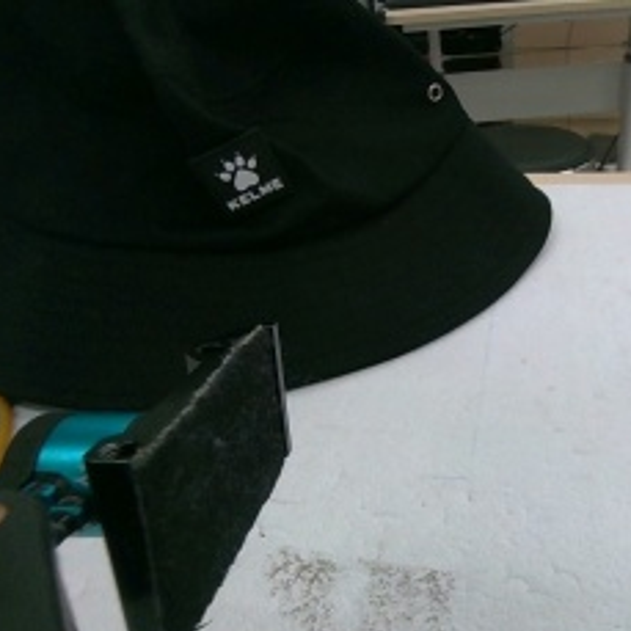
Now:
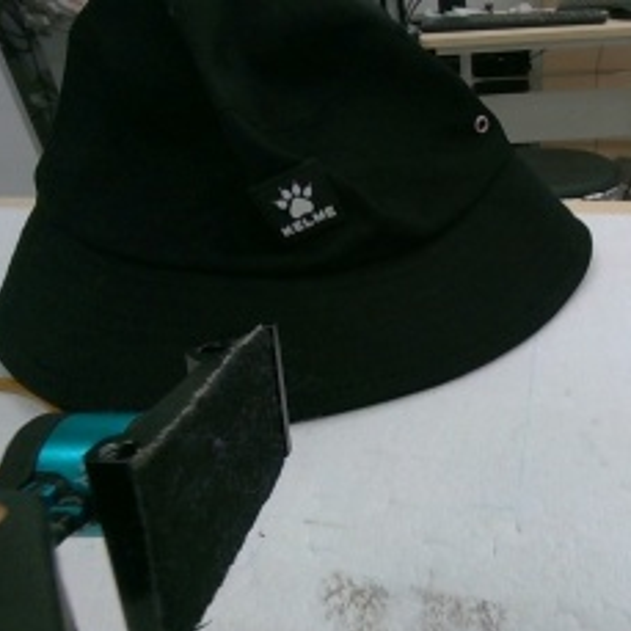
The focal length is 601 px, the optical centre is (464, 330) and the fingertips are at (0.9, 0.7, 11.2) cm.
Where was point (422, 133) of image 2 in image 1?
[373, 102]
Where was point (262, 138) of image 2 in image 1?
[200, 107]
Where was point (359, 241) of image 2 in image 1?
[309, 213]
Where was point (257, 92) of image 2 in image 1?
[195, 60]
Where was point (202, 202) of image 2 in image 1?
[143, 177]
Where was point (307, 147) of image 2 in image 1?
[249, 116]
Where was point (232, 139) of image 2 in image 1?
[168, 108]
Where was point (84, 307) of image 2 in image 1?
[22, 290]
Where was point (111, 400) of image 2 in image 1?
[54, 387]
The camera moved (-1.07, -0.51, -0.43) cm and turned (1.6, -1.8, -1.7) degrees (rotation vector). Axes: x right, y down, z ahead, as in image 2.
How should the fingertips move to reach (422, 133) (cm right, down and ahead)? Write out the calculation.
Match in image 1: (373, 102)
Lens distortion: small
With the camera's turn undone = (373, 102) rotated by (-1.6, 1.8, 1.7) degrees = (399, 120)
Parallax in x = 399 − 422 = -23 px
Pixels from centre = 399 − 464 = -65 px
Depth = (focal length × move right − pixels from centre × move ahead) / parallax = (601 × (-1.07) − (-65) × (-0.43)) / (-23) = (-643.07 − 27.95) / (-23) = -671.02 / (-23) = 29.2 cm
Right of the camera = (x − centre x) × depth / focal length = (422 − 464) × 29.2 / 601 = -2.0 cm
Down from the camera = (y − centre y) × depth / focal length = (133 − 330) × 29.2 / 601 = -9.6 cm
From the fingertips = (right, down, depth) − fingertips = (-2.0, -9.6, 29.2) − (0.9, 0.7, 11.2) = (-2.9, -10.3, 18.0) cm
Between the fingers? no
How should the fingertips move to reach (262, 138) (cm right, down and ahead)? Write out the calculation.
Match in image 1: (200, 107)
Lens distortion: small
With the camera's turn undone = (200, 107) rotated by (-1.6, 1.8, 1.7) degrees = (231, 121)
Parallax in x = 231 − 262 = -31 px
Pixels from centre = 231 − 464 = -233 px
Depth = (focal length × move right − pixels from centre × move ahead) / parallax = (601 × (-1.07) − (-233) × (-0.43)) / (-31) = (-643.07 − 100.19) / (-31) = -743.26 / (-31) = 24.0 cm
Right of the camera = (x − centre x) × depth / focal length = (262 − 464) × 24.0 / 601 = -8.1 cm
Down from the camera = (y − centre y) × depth / focal length = (138 − 330) × 24.0 / 601 = -7.7 cm
From the fingertips = (right, down, depth) − fingertips = (-8.1, -7.7, 24.0) − (0.9, 0.7, 11.2) = (-9.0, -8.4, 12.8) cm
Between the fingers? no
